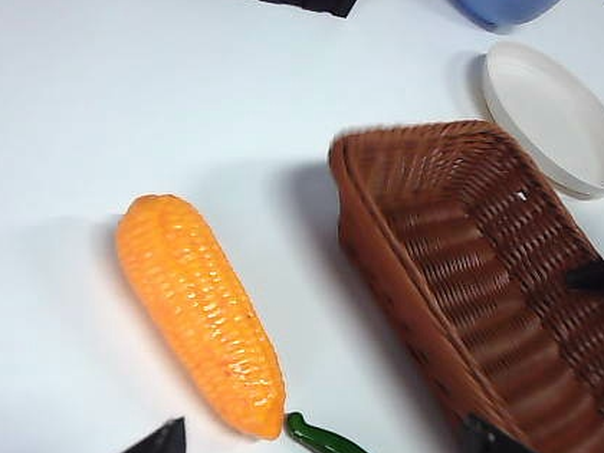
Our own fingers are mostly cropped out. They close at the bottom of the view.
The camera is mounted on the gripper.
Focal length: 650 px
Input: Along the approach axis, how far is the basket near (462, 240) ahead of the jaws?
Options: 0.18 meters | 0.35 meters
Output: 0.35 meters
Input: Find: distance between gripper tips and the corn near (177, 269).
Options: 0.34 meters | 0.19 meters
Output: 0.19 meters
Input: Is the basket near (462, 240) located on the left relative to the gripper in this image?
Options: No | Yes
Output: No
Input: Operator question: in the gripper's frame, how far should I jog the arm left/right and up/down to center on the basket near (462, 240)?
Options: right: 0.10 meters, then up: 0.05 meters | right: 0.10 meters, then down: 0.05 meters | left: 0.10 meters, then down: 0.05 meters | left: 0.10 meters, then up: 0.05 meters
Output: right: 0.10 meters, then down: 0.05 meters
